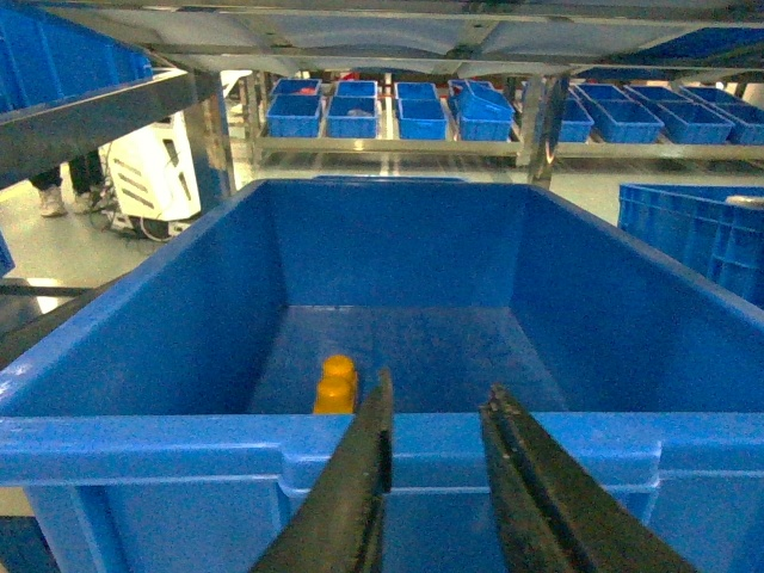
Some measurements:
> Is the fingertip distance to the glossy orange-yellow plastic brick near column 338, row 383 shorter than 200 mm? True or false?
False.
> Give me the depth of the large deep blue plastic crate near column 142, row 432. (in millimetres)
150 mm.
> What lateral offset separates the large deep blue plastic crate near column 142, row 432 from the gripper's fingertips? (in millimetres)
87 mm to the left.
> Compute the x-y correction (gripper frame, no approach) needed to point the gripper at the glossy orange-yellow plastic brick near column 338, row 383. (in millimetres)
51 mm to the left, 186 mm down.
